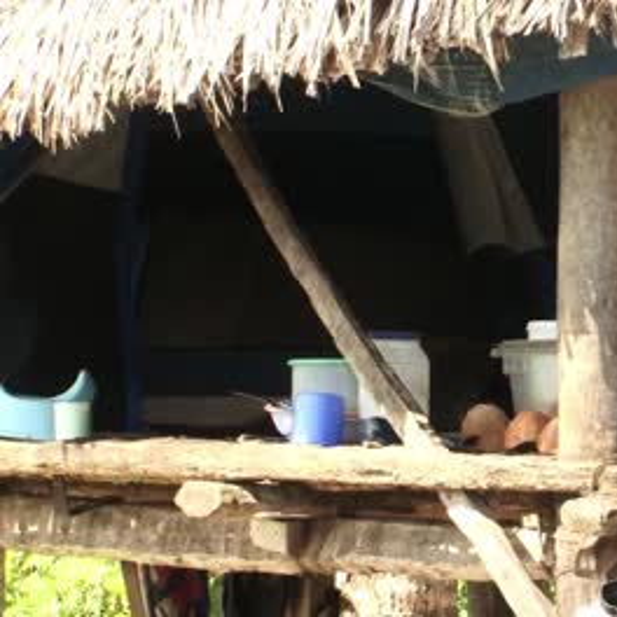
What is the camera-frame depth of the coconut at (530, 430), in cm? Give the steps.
Edges: (504, 449), (552, 415)
True size parallel to the image plane ≈ 15.4 cm
Apparent size = √((552 - 504)² + (449 - 415)²) = 59 px
Focal length ≈ 3390 px
Depth = focal length · true size / apparent size = 3390 · 15.4 / 59 = 884.8 cm
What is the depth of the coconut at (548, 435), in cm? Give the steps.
Edges: (552, 417), (552, 454)
True size parallel to the image plane ≈ 9.6 cm
Apparent size = 454 - 417 = 37 px
Depth = focal length · true size / apparent size = 3390 · 9.6 / 37 = 879.6 cm
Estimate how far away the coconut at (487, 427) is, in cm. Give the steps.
Edges: (484, 402), (484, 452)
True size parallel to the image plane ≈ 13.6 cm
Apparent size = 452 - 402 = 50 px
Depth = focal length · true size / apparent size = 3390 · 13.6 / 50 = 922.1 cm
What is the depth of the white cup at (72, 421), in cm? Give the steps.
Edges: (72, 401), (72, 440)
True size parallel to the image plane ≈ 11.8 cm
Apparent size = 440 - 401 = 39 px
Depth = focal length · true size / apparent size = 3390 · 11.8 / 39 = 1025.7 cm
